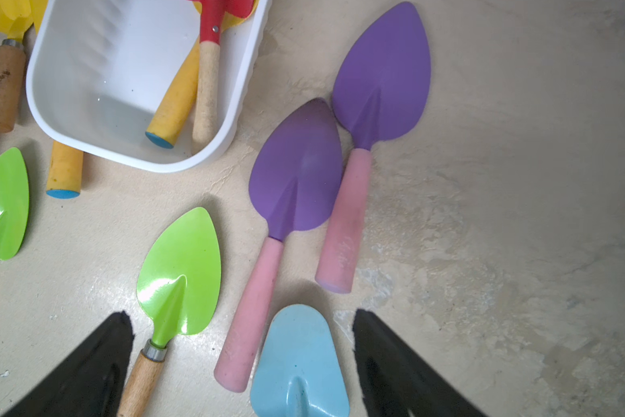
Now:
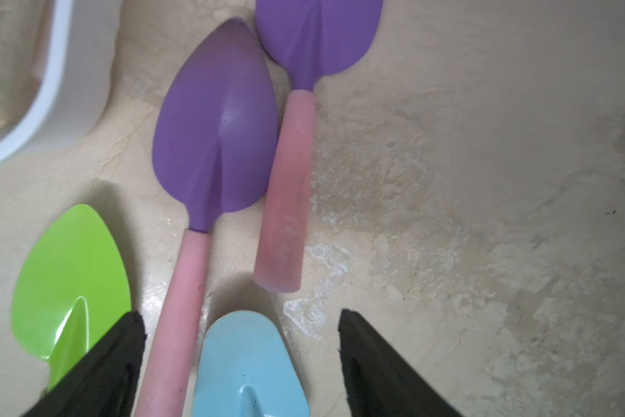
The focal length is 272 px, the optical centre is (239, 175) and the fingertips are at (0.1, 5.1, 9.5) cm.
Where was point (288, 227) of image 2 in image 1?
[345, 244]
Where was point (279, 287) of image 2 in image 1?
[335, 286]
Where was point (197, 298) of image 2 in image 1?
[271, 289]
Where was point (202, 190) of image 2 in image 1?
[281, 211]
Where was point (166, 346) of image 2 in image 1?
[246, 317]
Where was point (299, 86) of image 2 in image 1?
[360, 146]
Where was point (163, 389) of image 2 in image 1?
[241, 349]
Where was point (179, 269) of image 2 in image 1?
[259, 265]
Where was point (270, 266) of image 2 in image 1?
[329, 269]
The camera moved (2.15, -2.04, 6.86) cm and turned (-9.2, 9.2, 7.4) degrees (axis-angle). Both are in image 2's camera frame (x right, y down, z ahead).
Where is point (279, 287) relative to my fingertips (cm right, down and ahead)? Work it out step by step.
In image 1: (335, 286)
Lens distortion: small
Without the rotation = (335, 286) rotated by (9.2, -9.2, -7.4) degrees = (294, 225)
Disparity in y = 225 - 287 = -62 px
Pixels from centre = 225 - 175 = 50 px
Depth = (focal length * move down - pixels from centre * move ahead) / disparity = (272 * (-2.04) - 50 * 6.86) / (-62) = (-554.88 - 343) / (-62) = -897.88 / (-62) = 14.5 cm
Right of the camera: about 2.1 cm
Down from the camera: about 5.5 cm
From the fingertips = (right, down, depth) - fingertips = (2.1, 5.5, 14.5) - (0.1, 5.1, 9.5) = (2.0, 0.4, 5.0) cm
Would closing now pinch that exact spot? no
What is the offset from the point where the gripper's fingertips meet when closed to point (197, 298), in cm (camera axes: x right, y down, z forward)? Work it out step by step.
In image 1: (271, 289)
Lens distortion: small
Without the rotation = (271, 289) rotated by (9.2, -9.2, -7.4) degrees = (238, 238)
Disparity in y = 238 - 298 = -60 px
Pixels from centre = 238 - 175 = 63 px
Depth = (focal length * move down - pixels from centre * move ahead) / disparity = (272 * (-2.04) - 63 * 6.86) / (-60) = (-554.88 - 432.18) / (-60) = -987.06 / (-60) = 16.5 cm
Right of the camera: about -2.5 cm
Down from the camera: about 6.9 cm
From the fingertips = (right, down, depth) - fingertips = (-2.5, 6.9, 16.5) - (0.1, 5.1, 9.5) = (-2.6, 1.8, 7.0) cm
Would closing now pinch that exact spot? no
